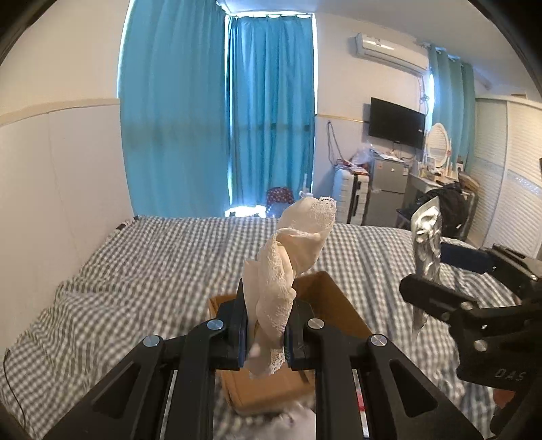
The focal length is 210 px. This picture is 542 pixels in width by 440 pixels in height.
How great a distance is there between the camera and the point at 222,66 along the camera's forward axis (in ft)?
4.89

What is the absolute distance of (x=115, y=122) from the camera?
1.688 ft

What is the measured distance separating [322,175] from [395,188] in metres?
0.76

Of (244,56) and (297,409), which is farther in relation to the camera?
(244,56)

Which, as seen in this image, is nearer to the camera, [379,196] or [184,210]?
[184,210]

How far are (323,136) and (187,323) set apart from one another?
2022 millimetres

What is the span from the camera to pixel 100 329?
278 mm

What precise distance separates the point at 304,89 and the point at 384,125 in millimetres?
874

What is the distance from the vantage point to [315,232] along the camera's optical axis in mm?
93

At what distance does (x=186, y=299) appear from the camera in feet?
1.29

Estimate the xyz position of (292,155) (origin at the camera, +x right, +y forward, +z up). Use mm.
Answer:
(307, 2085, 802)

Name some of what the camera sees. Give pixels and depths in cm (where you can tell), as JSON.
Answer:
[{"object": "checked bed", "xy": [136, 271], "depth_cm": 45.5}, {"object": "cream lace cloth", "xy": [291, 264]}, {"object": "open cardboard box", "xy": [334, 305], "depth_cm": 32.6}, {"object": "silver foil pack", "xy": [428, 244]}]

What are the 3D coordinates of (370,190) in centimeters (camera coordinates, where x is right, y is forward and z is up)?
(95.9, 166.4, 37.2)

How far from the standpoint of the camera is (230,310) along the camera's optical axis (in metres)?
0.09

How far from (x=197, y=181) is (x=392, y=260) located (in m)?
1.32

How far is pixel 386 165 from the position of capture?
1.54 meters

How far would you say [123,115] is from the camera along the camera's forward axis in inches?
23.64

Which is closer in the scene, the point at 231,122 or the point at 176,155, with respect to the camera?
the point at 176,155
